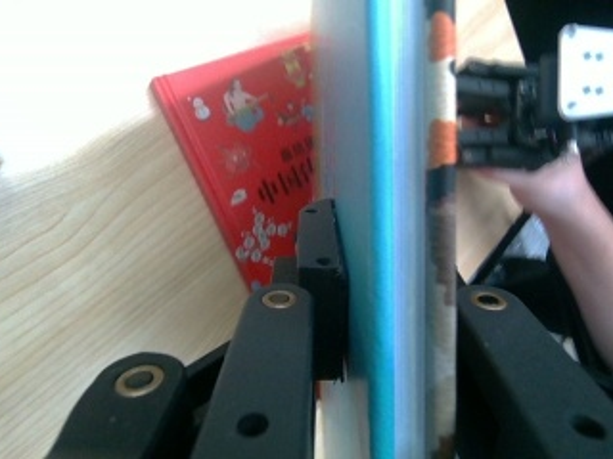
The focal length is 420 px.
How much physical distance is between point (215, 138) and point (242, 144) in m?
0.019

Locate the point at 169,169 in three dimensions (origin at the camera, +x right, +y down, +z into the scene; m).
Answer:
(-0.086, -0.038, 0.262)

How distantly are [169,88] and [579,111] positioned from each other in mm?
241

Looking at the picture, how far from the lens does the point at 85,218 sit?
23.6 centimetres

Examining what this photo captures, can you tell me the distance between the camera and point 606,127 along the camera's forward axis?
0.841 ft

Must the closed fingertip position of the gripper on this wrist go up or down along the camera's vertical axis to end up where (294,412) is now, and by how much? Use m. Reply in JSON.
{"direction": "down", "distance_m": 0.021}

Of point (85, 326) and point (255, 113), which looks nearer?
point (85, 326)

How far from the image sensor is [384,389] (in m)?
0.061

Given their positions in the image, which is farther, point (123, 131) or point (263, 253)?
point (263, 253)

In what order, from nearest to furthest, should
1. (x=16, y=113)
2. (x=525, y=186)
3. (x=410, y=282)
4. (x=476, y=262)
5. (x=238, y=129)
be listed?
(x=410, y=282)
(x=16, y=113)
(x=238, y=129)
(x=525, y=186)
(x=476, y=262)

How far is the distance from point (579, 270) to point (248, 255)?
0.296 m

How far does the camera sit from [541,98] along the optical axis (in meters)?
0.270

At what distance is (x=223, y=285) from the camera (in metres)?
0.280

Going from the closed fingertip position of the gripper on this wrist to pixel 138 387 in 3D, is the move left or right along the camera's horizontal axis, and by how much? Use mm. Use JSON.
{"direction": "left", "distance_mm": 37}

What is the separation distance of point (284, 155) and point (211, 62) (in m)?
0.076

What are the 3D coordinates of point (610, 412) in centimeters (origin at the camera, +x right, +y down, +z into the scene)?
(3.6, 2.2, 4.9)

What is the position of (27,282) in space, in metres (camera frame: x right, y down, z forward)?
(-0.147, 0.028, 0.221)

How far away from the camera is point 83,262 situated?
0.236 m

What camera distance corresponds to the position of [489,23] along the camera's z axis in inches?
17.53

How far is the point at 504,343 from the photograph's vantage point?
6.3cm

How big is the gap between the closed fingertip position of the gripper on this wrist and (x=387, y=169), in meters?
0.053

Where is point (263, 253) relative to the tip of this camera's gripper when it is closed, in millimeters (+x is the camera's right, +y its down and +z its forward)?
(-42, 14, 173)

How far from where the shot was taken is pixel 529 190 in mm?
316

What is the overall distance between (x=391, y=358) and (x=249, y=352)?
0.021 metres

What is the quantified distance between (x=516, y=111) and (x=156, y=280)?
267 millimetres

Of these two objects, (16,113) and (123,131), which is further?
(123,131)

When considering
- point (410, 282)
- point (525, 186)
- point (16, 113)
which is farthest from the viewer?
point (525, 186)
